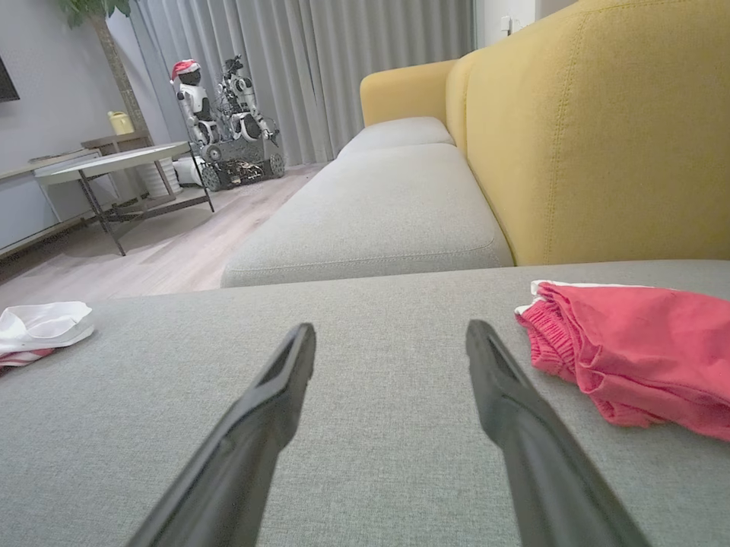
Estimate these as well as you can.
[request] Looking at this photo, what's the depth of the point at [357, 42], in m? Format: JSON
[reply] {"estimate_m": 3.446}
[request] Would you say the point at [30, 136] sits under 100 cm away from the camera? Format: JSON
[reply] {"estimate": false}
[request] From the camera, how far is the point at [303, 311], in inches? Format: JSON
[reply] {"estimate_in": 17.2}
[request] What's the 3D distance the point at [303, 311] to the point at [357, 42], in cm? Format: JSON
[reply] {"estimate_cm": 365.6}
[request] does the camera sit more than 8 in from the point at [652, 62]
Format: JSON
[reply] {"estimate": true}
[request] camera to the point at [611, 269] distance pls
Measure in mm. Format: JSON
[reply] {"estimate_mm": 437}
